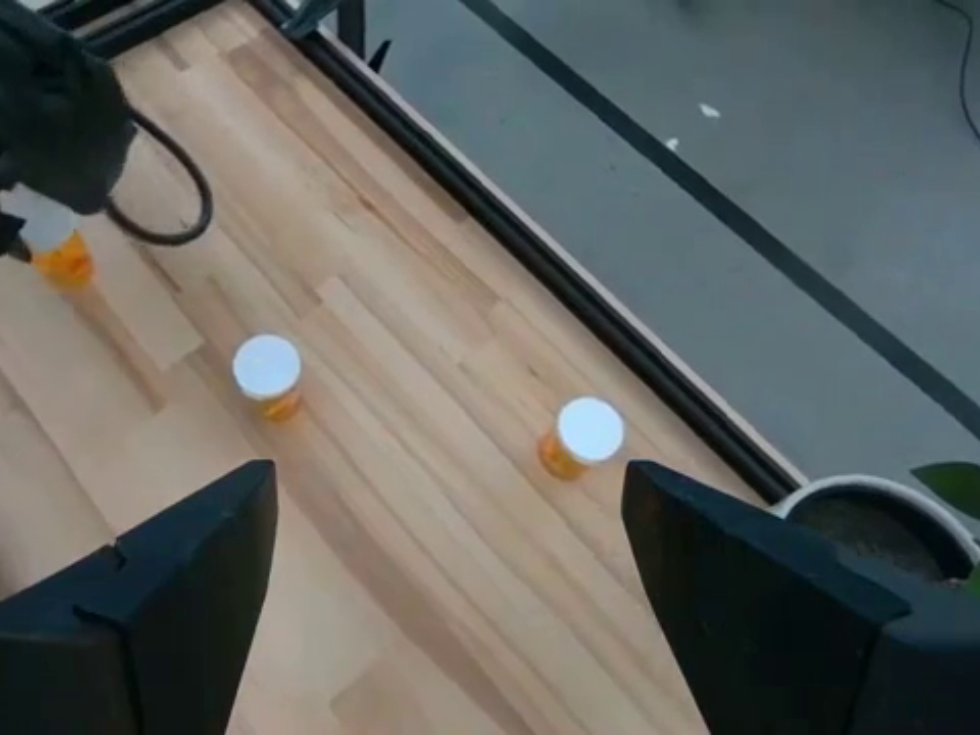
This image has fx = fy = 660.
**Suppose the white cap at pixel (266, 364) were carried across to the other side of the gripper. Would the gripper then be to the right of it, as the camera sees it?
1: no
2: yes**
1

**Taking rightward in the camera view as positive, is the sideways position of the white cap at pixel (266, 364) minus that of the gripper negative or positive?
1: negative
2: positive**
1

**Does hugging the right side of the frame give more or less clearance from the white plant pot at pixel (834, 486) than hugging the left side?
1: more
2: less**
2

